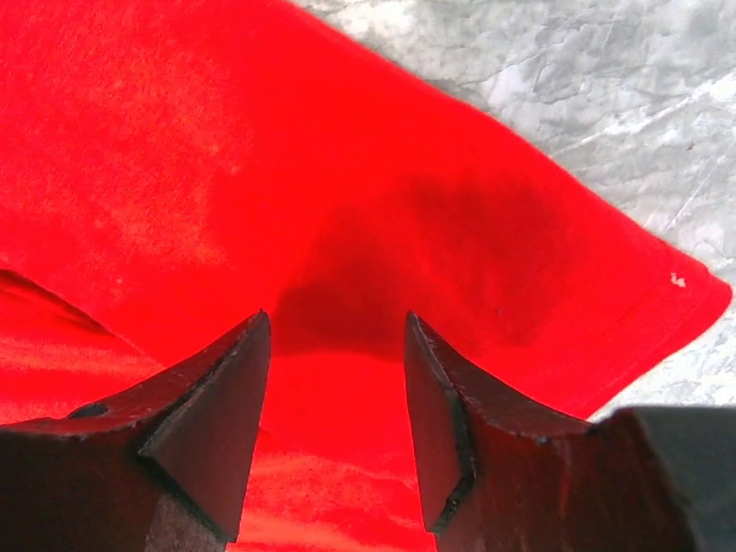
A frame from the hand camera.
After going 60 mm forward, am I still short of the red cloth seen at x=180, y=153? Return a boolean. false
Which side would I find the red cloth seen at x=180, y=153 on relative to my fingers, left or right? left
